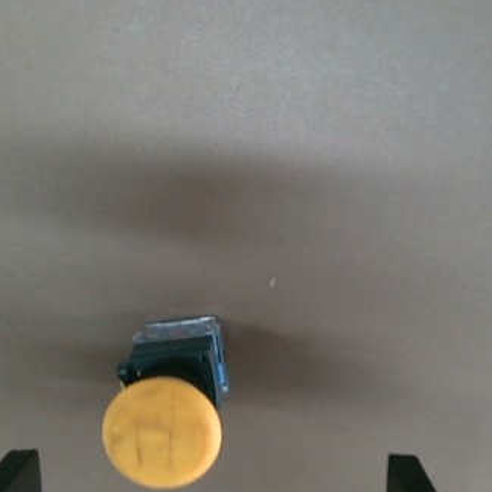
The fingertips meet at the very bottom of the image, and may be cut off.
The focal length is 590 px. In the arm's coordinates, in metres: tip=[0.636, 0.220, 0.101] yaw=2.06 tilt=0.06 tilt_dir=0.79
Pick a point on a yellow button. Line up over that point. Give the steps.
Yellow button: at (162, 430)
Where the gripper would land: (222, 421)
Gap right in the image ≈ -0.019 m
Gap up in the image ≈ -0.001 m
Image right, in the arm's axes = (cos(yaw), sin(yaw)) = (cos(2.06), sin(2.06)) = (-0.470, 0.883)
Image up, in the arm's axes = (-sin(yaw), cos(yaw)) = (-0.883, -0.470)
Move = gap right × image right + gap up × image up = -0.019 × (-0.470, 0.883) + (-0.001) × (-0.883, -0.470) = (0.010, -0.016) m
Goal = tip + move = (0.636, 0.220) + (0.010, -0.016) = (0.646, 0.204) m
Distance to move = √(0.010² + (-0.016)²) = 0.019 m
Already lined up (within 0.02 m)? 0.019 < 0.02, so yes
